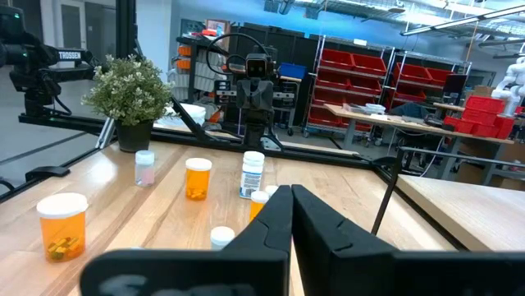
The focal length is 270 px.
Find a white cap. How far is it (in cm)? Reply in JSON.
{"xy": [61, 205], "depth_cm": 29.0}
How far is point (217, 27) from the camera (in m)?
3.500
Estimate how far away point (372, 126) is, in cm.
462.3
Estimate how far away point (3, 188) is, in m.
0.444
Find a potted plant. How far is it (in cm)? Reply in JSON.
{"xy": [130, 94], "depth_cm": 54.5}
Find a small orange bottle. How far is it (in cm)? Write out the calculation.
Location: (198, 164)
Opposite edges: (198, 158), (198, 200)
Size in the image = 200 − 158 = 42 px
Actual size ≈ 7.4 cm
Depth = focal length × actual size / size in the image = 270 × 7.4 / 42 = 47.6 cm
